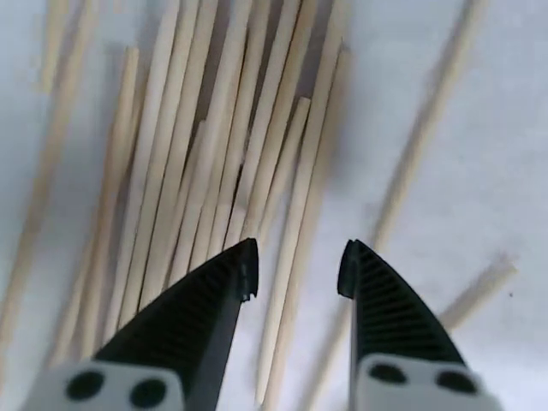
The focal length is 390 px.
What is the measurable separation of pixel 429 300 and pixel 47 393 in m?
0.145

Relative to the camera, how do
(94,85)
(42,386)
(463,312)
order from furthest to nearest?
(463,312) → (94,85) → (42,386)

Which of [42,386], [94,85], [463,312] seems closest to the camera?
[42,386]

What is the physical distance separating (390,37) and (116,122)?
103mm

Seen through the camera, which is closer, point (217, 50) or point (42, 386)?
point (42, 386)

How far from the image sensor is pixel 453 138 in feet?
0.492

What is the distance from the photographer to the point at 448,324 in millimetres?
170

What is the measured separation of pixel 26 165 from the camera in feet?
0.469

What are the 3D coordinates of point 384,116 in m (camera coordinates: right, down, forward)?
(0.043, -0.031, 0.147)

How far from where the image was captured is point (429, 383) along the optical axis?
0.074 meters

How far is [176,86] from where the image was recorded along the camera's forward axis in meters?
0.135

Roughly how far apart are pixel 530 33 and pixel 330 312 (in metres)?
0.132

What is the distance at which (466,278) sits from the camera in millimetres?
165

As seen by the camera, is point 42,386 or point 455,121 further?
point 455,121

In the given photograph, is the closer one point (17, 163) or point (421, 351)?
point (421, 351)

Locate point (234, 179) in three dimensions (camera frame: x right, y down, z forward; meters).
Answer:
(-0.013, -0.008, 0.146)

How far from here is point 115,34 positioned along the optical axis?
13.5cm

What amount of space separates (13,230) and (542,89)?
208mm

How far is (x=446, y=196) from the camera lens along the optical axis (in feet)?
0.509

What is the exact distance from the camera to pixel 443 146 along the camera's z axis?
15.0 centimetres

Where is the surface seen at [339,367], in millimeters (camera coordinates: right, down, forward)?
(31, 74, 172)

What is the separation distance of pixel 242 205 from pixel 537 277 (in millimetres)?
129

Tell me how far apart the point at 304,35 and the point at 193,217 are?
76mm
